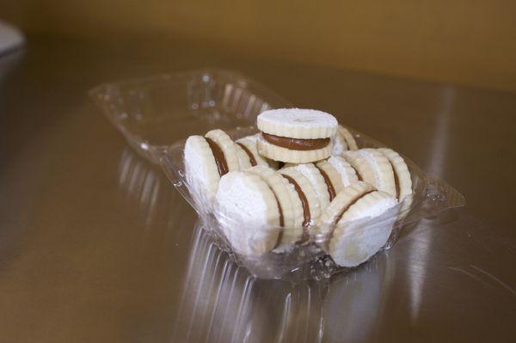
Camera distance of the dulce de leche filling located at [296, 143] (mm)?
It's 604 mm away.
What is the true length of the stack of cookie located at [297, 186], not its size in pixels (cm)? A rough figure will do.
close to 14 cm
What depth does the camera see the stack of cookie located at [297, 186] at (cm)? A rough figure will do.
Approximately 56 cm.
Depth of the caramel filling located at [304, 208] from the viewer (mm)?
Estimated at 553 mm.
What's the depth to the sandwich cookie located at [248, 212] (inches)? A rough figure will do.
21 in or so.
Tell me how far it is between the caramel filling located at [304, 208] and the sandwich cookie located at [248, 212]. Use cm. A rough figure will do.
~4 cm
